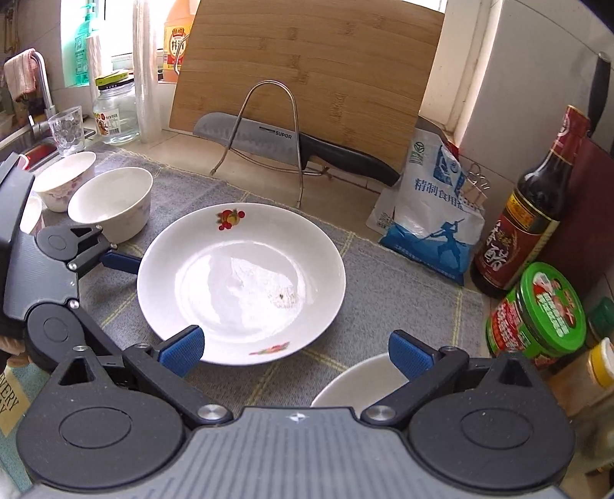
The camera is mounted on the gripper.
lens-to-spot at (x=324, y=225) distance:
341 mm
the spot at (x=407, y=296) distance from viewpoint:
281 mm
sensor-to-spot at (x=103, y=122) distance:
420 mm
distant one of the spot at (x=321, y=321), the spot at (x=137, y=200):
the spot at (x=137, y=200)
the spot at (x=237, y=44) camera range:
308 mm
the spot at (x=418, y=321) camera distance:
261 mm
